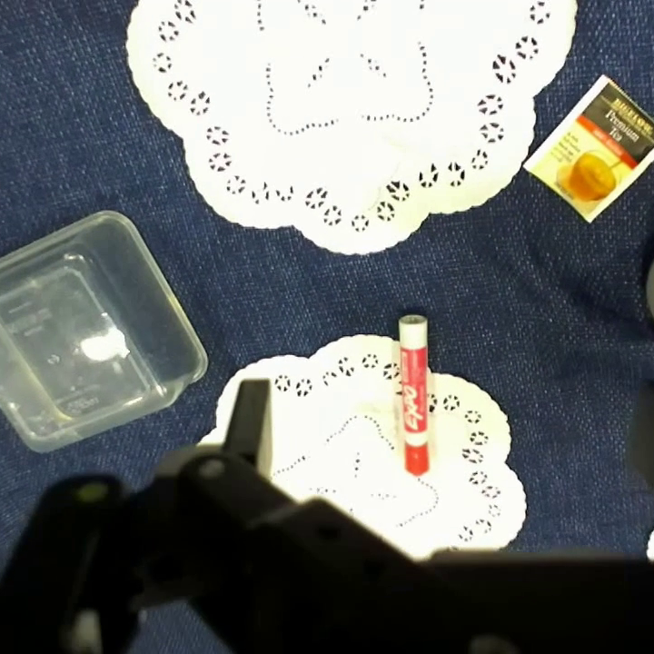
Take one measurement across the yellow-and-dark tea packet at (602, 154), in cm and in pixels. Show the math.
True size ~ 5.6 cm
Edge pixels: (563, 120), (633, 181)
Size in pixels = sqrt((633 - 563)**2 + (181 - 120)**2) = 93 px
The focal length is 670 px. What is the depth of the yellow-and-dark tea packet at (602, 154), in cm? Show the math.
Distance = focal length * true size / size in pixels = 670 * 5.6 / 93 = 40.3 cm
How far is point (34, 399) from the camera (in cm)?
42.8
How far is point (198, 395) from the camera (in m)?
0.49
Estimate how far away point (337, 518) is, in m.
0.10
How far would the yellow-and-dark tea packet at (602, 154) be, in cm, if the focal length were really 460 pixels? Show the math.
Distance = focal length * true size / size in pixels = 460 * 5.6 / 93 = 27.7 cm
